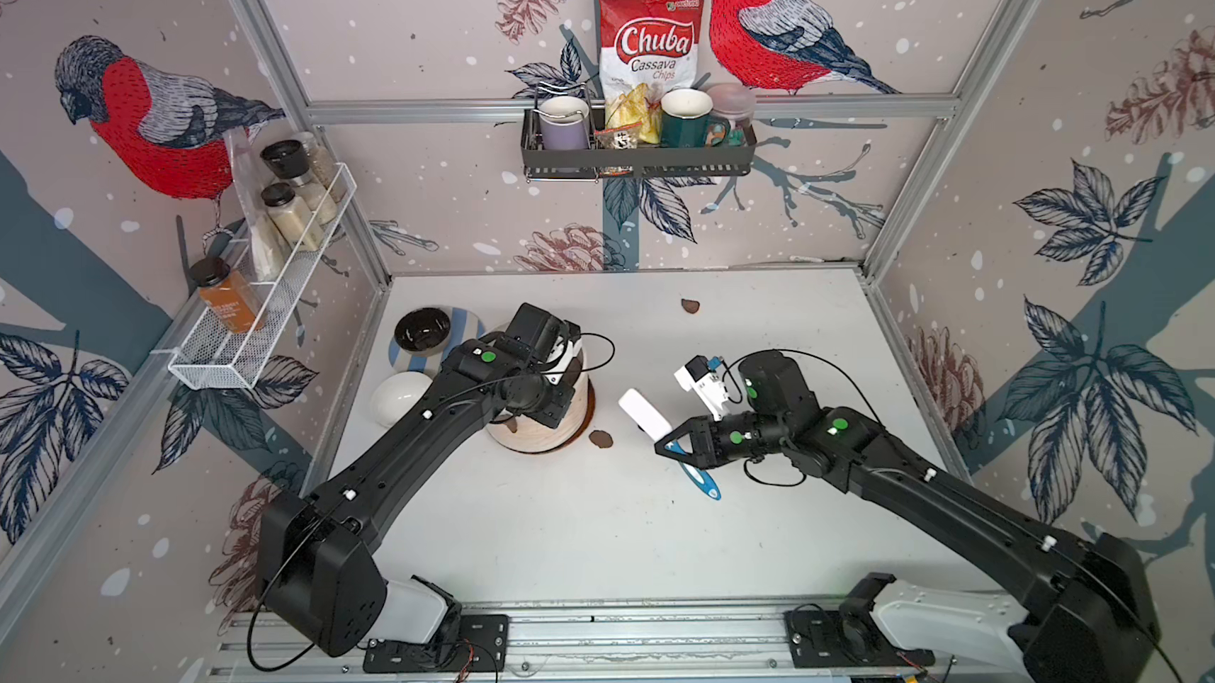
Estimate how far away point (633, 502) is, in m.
0.886
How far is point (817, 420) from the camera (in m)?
0.616
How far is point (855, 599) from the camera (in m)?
0.667
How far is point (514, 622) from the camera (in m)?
0.777
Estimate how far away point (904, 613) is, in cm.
59.6
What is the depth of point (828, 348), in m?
1.097
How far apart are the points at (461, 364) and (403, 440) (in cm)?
10.8
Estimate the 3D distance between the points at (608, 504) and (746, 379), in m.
0.398
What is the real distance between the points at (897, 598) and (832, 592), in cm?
19.1
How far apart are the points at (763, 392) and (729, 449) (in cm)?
9.8
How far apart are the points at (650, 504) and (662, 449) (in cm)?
20.8
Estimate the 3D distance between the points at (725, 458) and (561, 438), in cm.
32.6
